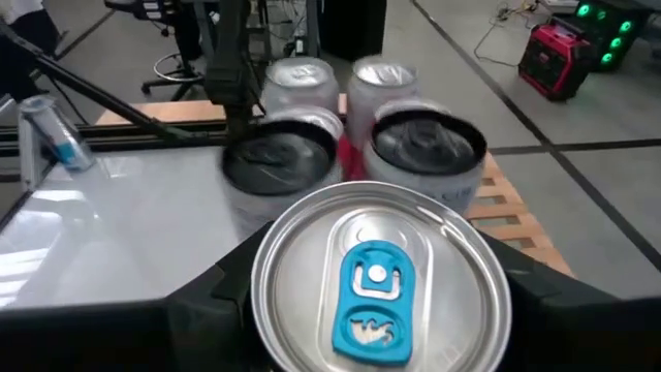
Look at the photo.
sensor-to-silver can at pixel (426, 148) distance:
6.1 in
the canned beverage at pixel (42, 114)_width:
2.3 in
